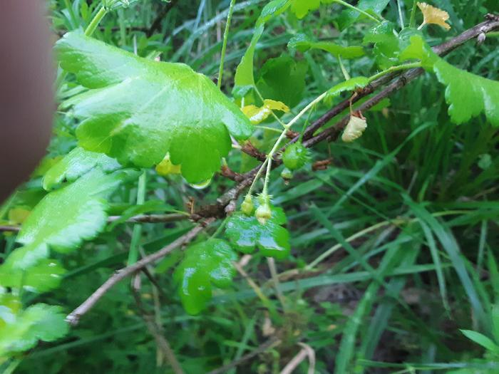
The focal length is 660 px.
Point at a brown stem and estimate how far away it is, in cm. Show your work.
Position in the image: (131, 271)
Edges: (67, 318), (212, 218)
Apparent size = √((212 − 67)² + (318 − 218)²) = 176 px
Physical size ≈ 6.2 cm
Distance = focal length × physical size ÷ apparent size = 660 × 6.2 ÷ 176 = 23.2 cm
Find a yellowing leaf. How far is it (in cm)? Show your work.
Position in the image: (264, 110)
Edges: (245, 115), (286, 105)
Apparent size = √((286 − 245)² + (115 − 105)²) = 42 px
Physical size ≈ 1.5 cm
Distance = focal length × physical size ÷ apparent size = 660 × 1.5 ÷ 42 = 23.6 cm
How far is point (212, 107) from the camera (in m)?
0.215
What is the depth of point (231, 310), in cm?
33.8
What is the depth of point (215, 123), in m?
0.215
